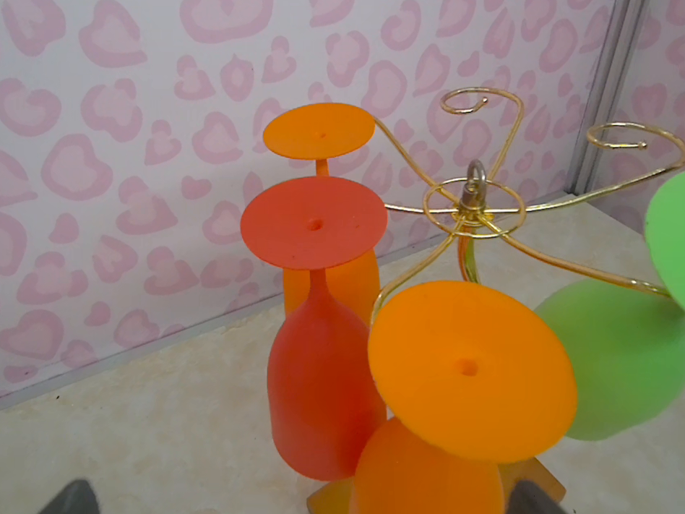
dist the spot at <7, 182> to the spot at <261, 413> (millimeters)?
~362 mm

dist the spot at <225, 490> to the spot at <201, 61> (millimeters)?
~424 mm

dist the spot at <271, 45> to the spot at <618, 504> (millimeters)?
~561 mm

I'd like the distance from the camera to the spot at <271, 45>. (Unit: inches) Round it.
~21 in

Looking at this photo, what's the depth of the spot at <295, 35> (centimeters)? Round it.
~55 cm

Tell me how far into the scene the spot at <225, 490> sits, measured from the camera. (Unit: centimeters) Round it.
~50 cm

